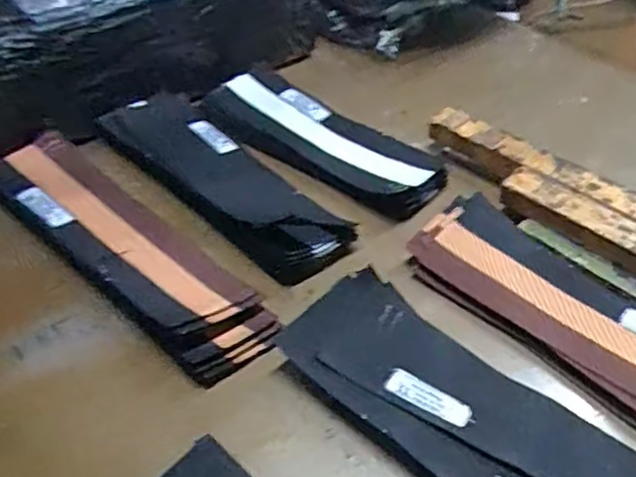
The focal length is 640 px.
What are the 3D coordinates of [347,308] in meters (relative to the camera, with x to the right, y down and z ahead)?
(0.023, 0.053, 0.477)

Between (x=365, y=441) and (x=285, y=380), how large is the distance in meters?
0.080

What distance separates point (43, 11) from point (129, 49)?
79 mm

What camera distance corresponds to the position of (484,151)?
625 millimetres

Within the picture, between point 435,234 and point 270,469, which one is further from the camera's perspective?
point 435,234

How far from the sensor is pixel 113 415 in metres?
0.459

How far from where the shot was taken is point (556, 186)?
1.876ft

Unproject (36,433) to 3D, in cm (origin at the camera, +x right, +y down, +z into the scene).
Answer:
(-18.9, 13.4, 45.7)

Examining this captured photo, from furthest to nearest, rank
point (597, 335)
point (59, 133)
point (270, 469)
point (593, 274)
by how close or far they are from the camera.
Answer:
1. point (59, 133)
2. point (593, 274)
3. point (597, 335)
4. point (270, 469)

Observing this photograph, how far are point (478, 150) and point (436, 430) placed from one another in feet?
1.020

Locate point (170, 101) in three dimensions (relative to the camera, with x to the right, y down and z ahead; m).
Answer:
(-0.154, -0.145, 0.729)

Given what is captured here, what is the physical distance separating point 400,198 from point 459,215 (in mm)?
76

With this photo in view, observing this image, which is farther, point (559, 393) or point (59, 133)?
point (59, 133)

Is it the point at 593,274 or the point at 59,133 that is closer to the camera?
the point at 593,274

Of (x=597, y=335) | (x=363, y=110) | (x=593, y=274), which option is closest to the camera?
(x=597, y=335)

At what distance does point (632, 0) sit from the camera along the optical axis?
37.60 inches

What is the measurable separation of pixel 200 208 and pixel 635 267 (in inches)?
15.93

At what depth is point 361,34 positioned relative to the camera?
2.812ft

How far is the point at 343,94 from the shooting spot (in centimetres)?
86.7

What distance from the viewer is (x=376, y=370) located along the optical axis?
1.474 feet

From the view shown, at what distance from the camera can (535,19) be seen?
3.077ft

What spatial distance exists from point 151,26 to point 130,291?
30.2 cm

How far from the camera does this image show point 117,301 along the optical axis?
54.0cm
